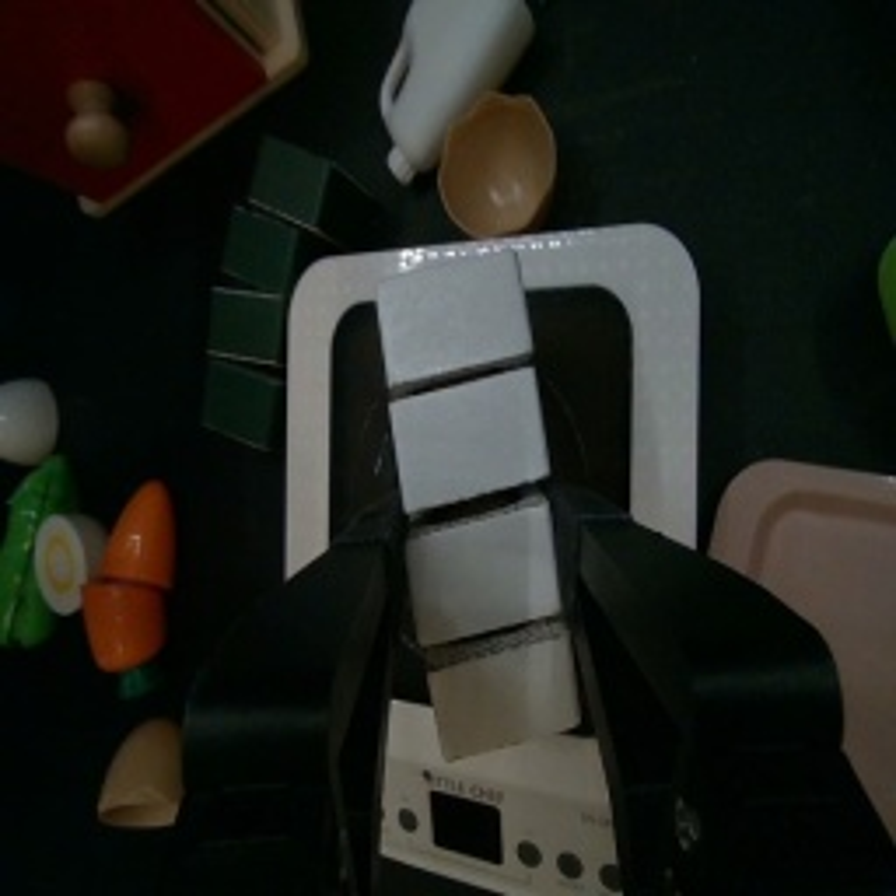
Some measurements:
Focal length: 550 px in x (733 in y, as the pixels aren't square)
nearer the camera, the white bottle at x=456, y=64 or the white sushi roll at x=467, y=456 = white sushi roll
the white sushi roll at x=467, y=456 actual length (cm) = 3
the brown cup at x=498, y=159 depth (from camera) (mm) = 219
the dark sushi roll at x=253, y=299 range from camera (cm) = 24
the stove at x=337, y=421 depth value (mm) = 231
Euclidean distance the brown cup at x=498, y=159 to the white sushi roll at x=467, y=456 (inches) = 5
